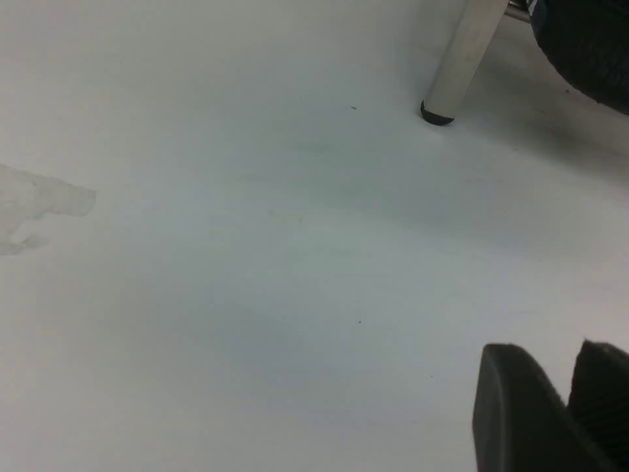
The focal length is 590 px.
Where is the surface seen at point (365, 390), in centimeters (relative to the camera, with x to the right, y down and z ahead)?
(1.9, 5.9, 22.4)

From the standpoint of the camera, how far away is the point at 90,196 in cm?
27.0

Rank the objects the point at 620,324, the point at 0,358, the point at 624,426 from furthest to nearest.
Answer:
1. the point at 620,324
2. the point at 0,358
3. the point at 624,426

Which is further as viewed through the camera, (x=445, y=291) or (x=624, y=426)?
(x=445, y=291)

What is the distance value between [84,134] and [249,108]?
0.294 feet

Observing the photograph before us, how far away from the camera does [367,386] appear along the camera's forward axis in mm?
225

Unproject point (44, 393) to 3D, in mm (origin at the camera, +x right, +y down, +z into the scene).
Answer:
(-93, 54, 206)

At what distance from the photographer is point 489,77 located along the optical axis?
42.5 cm

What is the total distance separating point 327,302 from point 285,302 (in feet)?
0.058

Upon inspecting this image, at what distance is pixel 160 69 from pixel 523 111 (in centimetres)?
23.8

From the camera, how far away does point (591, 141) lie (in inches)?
15.72

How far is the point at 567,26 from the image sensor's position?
0.280 m

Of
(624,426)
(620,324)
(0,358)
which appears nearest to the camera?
(624,426)

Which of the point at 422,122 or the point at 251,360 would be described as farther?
the point at 422,122

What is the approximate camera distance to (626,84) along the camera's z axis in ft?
0.922

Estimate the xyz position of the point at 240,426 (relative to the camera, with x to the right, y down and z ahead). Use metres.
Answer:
(-0.026, 0.067, 0.209)

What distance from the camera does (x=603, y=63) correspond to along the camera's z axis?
278 millimetres

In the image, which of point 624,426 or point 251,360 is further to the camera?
point 251,360

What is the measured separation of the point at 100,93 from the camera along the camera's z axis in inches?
12.69

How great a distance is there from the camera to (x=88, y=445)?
198mm

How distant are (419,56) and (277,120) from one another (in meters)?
0.146

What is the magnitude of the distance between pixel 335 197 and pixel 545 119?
0.191m
